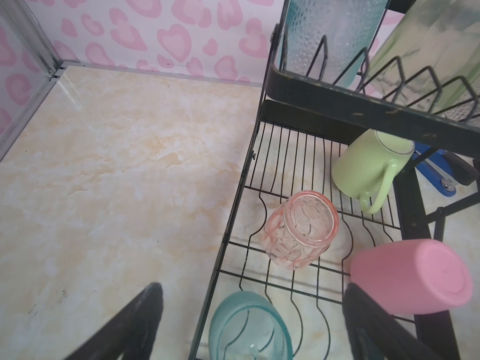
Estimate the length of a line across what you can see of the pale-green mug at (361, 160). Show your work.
True size ≈ 8.1 cm
Edges: (344, 151), (393, 179)
Size in pixels = √((393 - 344)² + (179 - 151)²) = 56 px
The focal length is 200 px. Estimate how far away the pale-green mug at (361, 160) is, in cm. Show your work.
Distance from the camera = focal length · true size / size in pixels = 200 · 8.1 / 56 = 28.9 cm
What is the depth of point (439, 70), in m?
0.16
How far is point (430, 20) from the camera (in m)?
0.15
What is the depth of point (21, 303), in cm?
24.7
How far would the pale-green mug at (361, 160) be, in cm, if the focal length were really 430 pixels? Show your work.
Distance from the camera = focal length · true size / size in pixels = 430 · 8.1 / 56 = 62.2 cm
